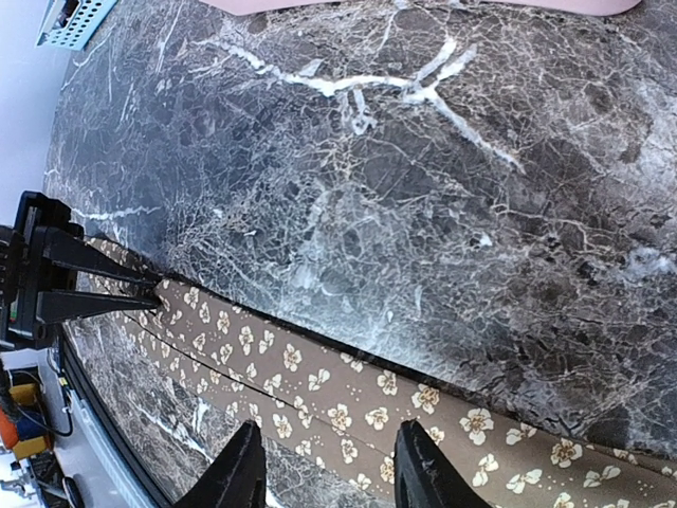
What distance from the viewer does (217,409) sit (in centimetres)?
19.8

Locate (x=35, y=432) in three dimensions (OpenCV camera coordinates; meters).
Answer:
(-0.685, 0.414, 0.583)

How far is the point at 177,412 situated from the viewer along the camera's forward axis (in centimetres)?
22.8

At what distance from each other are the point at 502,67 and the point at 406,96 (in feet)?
0.13

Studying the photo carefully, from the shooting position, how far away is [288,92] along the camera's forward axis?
161 mm

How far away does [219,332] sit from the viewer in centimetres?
18.5

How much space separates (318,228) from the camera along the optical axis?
0.496 ft

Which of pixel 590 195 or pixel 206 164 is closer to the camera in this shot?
pixel 590 195

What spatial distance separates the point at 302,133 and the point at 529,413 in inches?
5.67

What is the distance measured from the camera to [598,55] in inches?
3.29

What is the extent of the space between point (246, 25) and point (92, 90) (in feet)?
1.04

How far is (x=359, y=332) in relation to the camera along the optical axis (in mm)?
140

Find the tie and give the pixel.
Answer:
[349, 402]

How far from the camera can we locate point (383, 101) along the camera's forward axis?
0.433ft

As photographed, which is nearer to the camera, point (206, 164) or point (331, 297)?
point (331, 297)

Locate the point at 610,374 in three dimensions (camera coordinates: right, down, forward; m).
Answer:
(0.088, 0.037, 0.085)

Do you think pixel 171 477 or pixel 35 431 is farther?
pixel 35 431

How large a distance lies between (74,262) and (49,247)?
20mm
